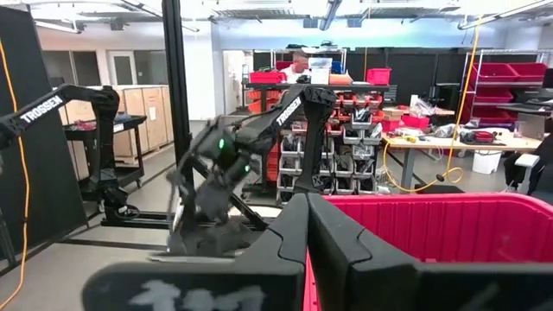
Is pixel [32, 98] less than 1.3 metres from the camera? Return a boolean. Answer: false
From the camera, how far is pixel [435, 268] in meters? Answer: 0.03
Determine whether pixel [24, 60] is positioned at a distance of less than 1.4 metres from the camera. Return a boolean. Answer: false
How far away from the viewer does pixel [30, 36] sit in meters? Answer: 2.07
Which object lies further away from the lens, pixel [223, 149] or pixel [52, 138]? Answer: pixel [52, 138]
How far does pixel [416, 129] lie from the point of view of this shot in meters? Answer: 2.56
